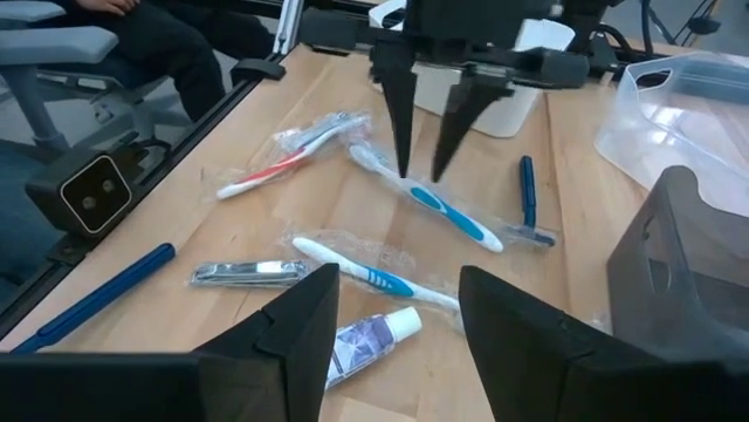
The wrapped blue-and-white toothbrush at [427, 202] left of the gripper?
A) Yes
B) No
B)
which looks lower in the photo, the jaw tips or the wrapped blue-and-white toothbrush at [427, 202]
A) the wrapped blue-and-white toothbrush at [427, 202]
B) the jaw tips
B)
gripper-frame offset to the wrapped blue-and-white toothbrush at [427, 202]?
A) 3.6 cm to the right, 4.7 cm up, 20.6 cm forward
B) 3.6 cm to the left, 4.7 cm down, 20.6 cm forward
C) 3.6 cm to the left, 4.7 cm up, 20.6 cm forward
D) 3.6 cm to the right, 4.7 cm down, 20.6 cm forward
D)
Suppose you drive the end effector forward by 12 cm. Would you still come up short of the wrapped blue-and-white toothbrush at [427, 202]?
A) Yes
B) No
A)
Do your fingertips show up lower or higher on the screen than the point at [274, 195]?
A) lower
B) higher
A)
